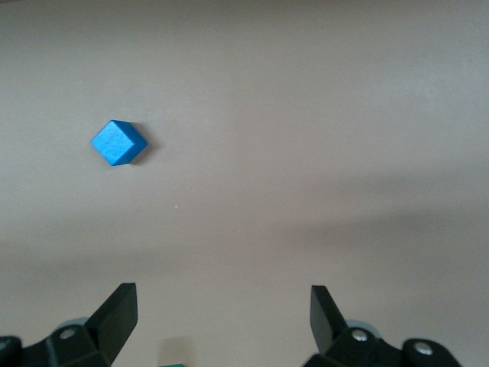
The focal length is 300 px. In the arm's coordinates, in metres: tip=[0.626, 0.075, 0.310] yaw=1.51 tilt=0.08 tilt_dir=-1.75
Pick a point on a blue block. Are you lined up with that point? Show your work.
Blue block: at (118, 141)
Going straight down, the gripper lands at: (252, 201)
Error right in the picture ≈ -0.190 m
Error up in the picture ≈ 0.096 m
Picture right, in the arm's axes = (cos(yaw), sin(yaw)) = (cos(1.51), sin(1.51)) = (0.061, 0.998)
Picture up, in the arm's axes = (-sin(yaw), cos(yaw)) = (-0.998, 0.061)
Move = error right · picture right + error up · picture up = -0.190 · (0.061, 0.998) + 0.096 · (-0.998, 0.061) = (-0.107, -0.184) m
Goal = tip + move = (0.626, 0.075) + (-0.107, -0.184) = (0.519, -0.109) m
Distance to move = √((-0.107)² + (-0.184)²) = 0.213 m
Lined up (within 0.02 m)? 0.213 ≥ 0.02, so no
